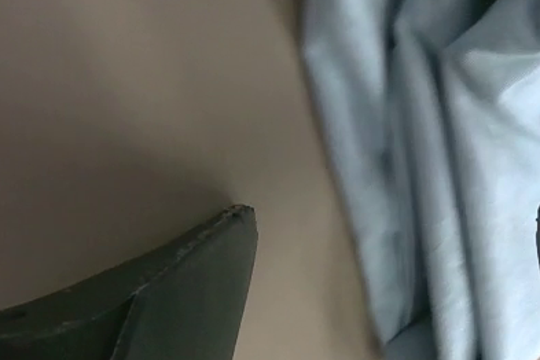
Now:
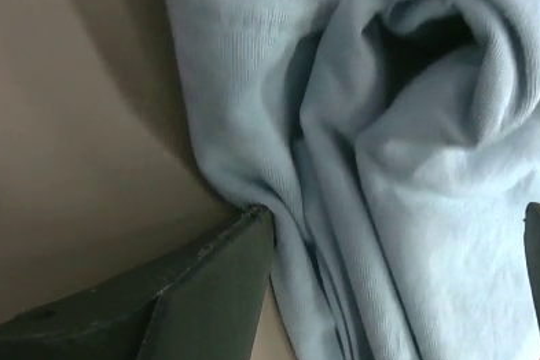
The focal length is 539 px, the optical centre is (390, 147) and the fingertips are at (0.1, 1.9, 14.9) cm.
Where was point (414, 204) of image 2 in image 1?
[494, 129]
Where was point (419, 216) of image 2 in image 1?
[497, 141]
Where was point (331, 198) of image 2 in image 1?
[411, 105]
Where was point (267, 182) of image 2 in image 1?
[358, 77]
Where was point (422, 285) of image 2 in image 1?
[485, 200]
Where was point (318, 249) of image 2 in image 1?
[392, 149]
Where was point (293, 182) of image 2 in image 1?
[381, 82]
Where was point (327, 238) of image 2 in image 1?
[402, 141]
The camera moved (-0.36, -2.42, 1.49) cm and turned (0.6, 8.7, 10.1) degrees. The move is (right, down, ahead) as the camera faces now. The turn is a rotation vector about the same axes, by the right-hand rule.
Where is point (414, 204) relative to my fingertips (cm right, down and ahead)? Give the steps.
Match in image 1: (494, 129)
Lens distortion: small
Without the rotation = (494, 129) rotated by (-0.6, -8.7, -10.1) degrees = (407, 124)
Parallax in y = 124 − 204 = -80 px
Pixels from centre = 124 − 147 = -23 px
Depth = (focal length × move down − pixels from centre × move ahead) / parallax = (539 × (-2.42) − (-23) × 1.49) / (-80) = (-1304.38 − (-34.27)) / (-80) = -1270.11 / (-80) = 15.9 cm
Right of the camera = (x − centre x) × depth / focal length = (414 − 390) × 15.9 / 539 = 0.7 cm
Down from the camera = (y − centre y) × depth / focal length = (204 − 147) × 15.9 / 539 = 1.7 cm
From the fingertips = (right, down, depth) − fingertips = (0.7, 1.7, 15.9) − (0.1, 1.9, 14.9) = (0.6, -0.2, 1.0) cm
Between the fingers? maybe
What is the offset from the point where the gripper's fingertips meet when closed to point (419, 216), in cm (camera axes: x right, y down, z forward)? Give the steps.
Match in image 1: (497, 141)
Lens distortion: small
Without the rotation = (497, 141) rotated by (-0.6, -8.7, -10.1) degrees = (412, 135)
Parallax in y = 135 − 216 = -81 px
Pixels from centre = 135 − 147 = -12 px
Depth = (focal length × move down − pixels from centre × move ahead) / parallax = (539 × (-2.42) − (-12) × 1.49) / (-81) = (-1304.38 − (-17.88)) / (-81) = -1286.5 / (-81) = 15.9 cm
Right of the camera = (x − centre x) × depth / focal length = (419 − 390) × 15.9 / 539 = 0.9 cm
Down from the camera = (y − centre y) × depth / focal length = (216 − 147) × 15.9 / 539 = 2.0 cm
From the fingertips = (right, down, depth) − fingertips = (0.9, 2.0, 15.9) − (0.1, 1.9, 14.9) = (0.8, 0.1, 1.0) cm
Between the fingers? yes
